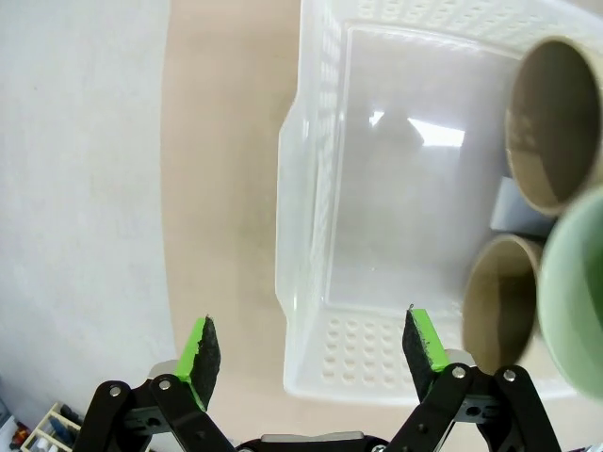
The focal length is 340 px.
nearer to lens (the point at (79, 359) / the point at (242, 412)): the point at (242, 412)
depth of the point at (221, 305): 9.9 in
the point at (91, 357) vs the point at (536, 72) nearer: the point at (536, 72)
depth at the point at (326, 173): 7.8 in
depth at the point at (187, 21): 6.7 in
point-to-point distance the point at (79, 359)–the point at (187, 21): 86.8 in
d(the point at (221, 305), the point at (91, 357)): 76.7 in
